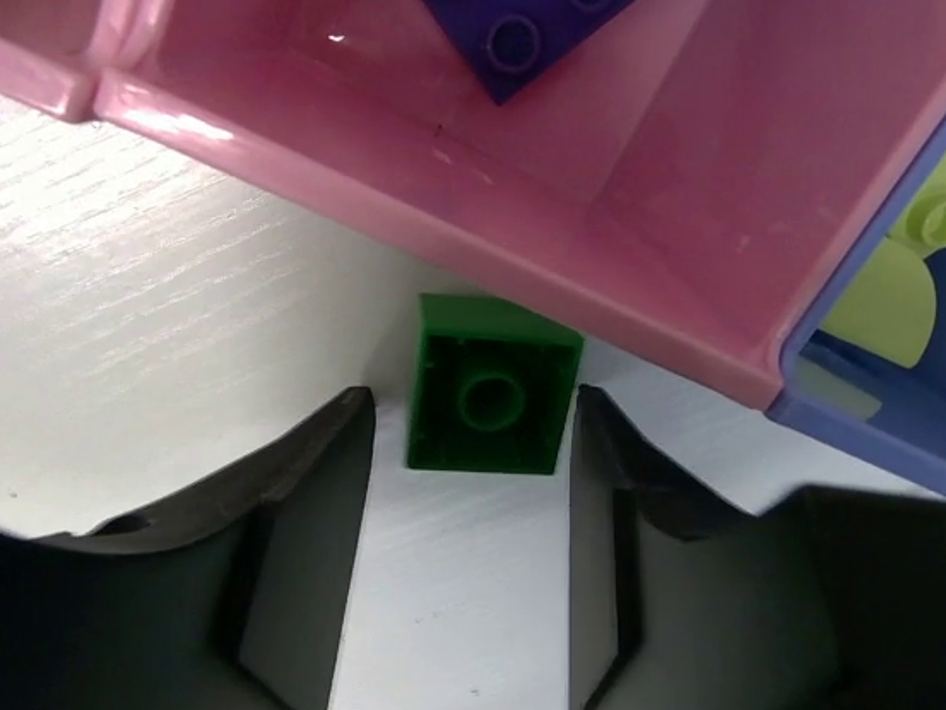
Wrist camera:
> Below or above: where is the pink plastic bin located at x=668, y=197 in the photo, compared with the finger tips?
In the photo, the pink plastic bin located at x=668, y=197 is above the finger tips.
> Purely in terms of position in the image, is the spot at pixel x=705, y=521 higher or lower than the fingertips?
The spot at pixel x=705, y=521 is lower in the image.
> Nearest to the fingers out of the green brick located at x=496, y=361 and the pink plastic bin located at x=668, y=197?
That's the green brick.
